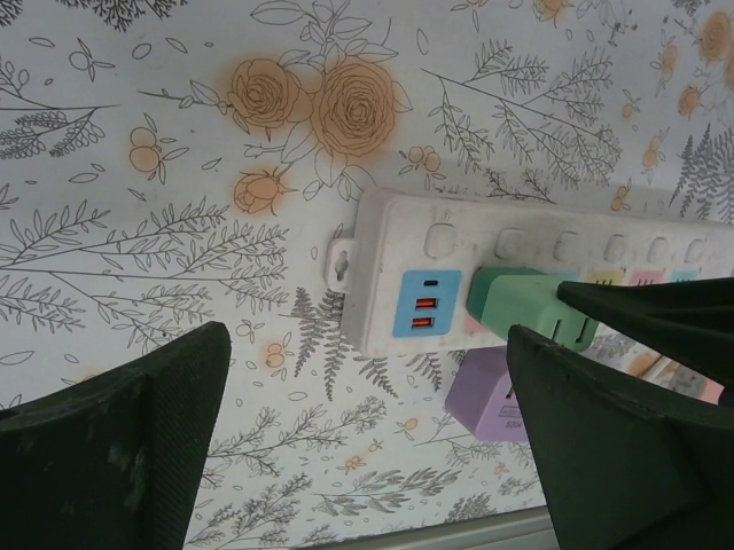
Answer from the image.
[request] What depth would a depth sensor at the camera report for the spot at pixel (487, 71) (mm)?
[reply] about 222 mm
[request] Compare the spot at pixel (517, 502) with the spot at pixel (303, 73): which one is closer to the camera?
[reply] the spot at pixel (303, 73)
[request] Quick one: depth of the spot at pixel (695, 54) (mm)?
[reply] about 281 mm
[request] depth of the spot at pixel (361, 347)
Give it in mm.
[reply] about 210 mm
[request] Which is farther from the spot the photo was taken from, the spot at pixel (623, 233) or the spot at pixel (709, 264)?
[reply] the spot at pixel (709, 264)
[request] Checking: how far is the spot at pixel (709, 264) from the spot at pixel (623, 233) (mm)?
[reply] about 108 mm
